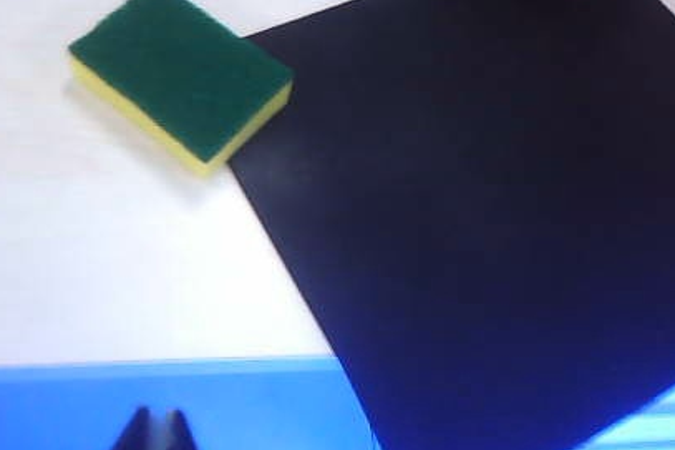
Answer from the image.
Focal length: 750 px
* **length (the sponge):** 4.0 inches
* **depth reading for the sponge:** 15.5 inches
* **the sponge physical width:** 2.8 inches
